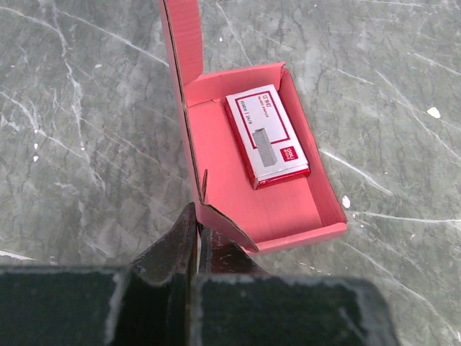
With fingertips that can travel 200 mm in a straight line, would the gripper fail to reach the paper box at (286, 215)?
No
Toward the paper box at (286, 215) in the image: is the small red-and-white carton at (275, 162) moved up or down?
Down
Is the gripper to the left or right of the small red-and-white carton at (275, 162) in the image?
Left
